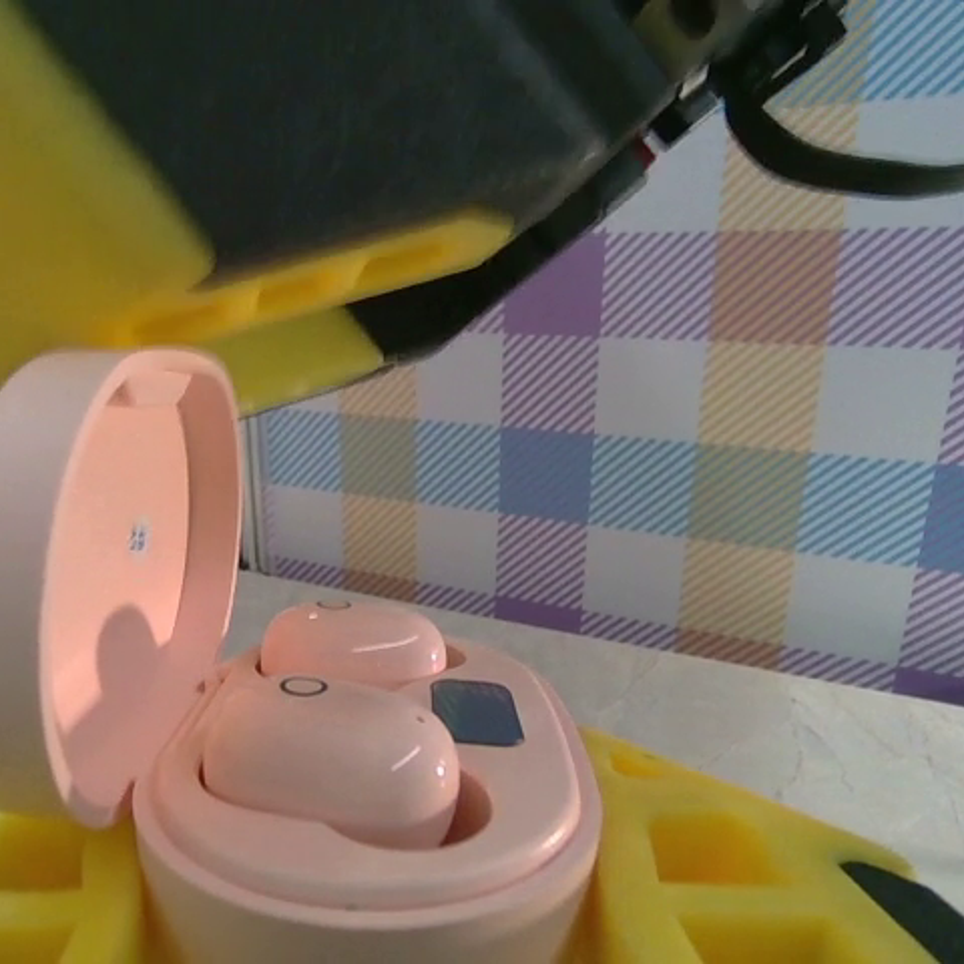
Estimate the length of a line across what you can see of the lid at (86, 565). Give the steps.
True size ≈ 3.6 cm
Edges: (48, 811), (120, 355)
Size in pixels = √((120 − 48)² + (811 − 355)²) = 462 px
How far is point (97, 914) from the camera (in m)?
0.06
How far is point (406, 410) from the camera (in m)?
0.80
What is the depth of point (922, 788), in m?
0.49
